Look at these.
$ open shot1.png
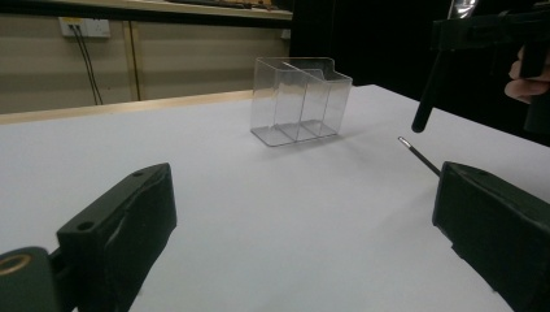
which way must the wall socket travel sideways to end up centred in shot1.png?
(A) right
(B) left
A
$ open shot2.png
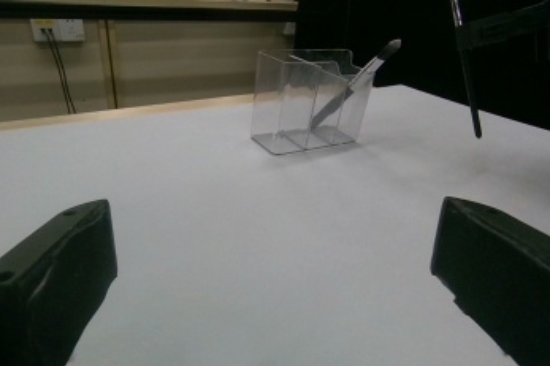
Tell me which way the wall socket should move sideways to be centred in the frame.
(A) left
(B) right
B
